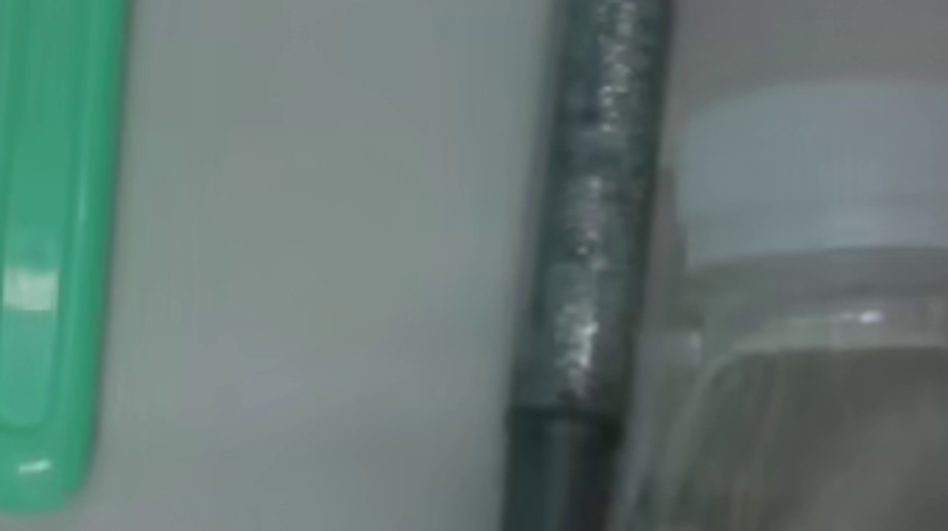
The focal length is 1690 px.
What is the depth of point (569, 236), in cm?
20.1
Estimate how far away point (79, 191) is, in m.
0.200
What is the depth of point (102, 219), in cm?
20.0
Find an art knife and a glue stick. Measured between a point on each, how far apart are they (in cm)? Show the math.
Art knife: at (60, 71), depth ~ 20.2 cm
Glue stick: at (602, 155), depth ~ 20.2 cm
Gap across the image ~ 6.5 cm
Depth gap = 20.2 - 20.2 = 0.0 cm
Distance = sqrt(gap across the image**2 + depth gap**2) = sqrt(6.5**2 + 0.0**2) = 6.5 cm
